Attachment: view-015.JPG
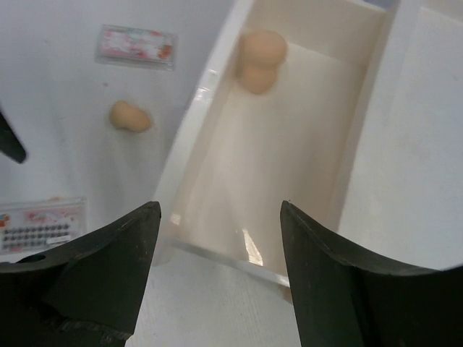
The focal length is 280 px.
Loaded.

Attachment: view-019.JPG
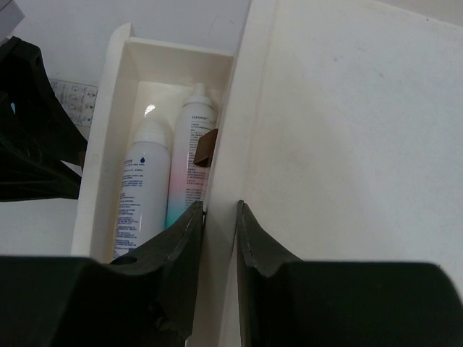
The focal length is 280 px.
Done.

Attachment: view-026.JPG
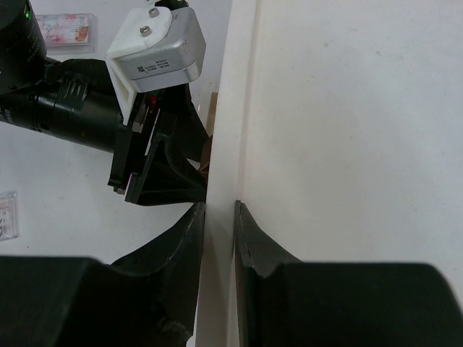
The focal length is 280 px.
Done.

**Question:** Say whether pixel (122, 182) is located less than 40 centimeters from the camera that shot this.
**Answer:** Yep.

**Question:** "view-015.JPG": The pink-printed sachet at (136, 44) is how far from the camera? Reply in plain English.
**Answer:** Estimated at 46.2 centimeters.

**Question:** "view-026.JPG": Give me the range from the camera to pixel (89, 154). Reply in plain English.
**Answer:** The camera is 40.1 centimeters from pixel (89, 154).

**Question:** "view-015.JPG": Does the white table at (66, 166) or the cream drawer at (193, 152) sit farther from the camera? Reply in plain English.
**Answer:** The white table lies farther out.

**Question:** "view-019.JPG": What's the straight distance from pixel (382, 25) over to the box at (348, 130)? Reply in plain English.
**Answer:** Somewhere around 8.3 centimeters.

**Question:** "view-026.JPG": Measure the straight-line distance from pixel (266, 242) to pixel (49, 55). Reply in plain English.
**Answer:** Just about 49.9 centimeters.

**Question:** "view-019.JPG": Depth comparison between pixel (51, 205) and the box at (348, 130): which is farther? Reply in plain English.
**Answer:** Pixel (51, 205), it's more distant.

